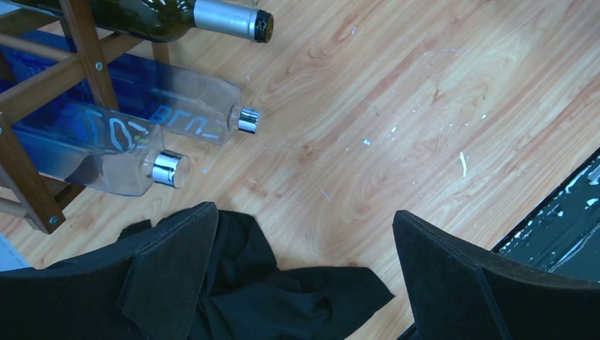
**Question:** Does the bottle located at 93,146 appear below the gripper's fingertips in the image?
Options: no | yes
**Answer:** no

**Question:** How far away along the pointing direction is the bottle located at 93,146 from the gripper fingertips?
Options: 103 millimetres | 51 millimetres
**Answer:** 103 millimetres

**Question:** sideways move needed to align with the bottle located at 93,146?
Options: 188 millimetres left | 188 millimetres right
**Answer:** 188 millimetres left

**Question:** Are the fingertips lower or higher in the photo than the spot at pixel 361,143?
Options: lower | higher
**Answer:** lower

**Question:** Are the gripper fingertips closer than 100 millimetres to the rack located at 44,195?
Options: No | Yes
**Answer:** No

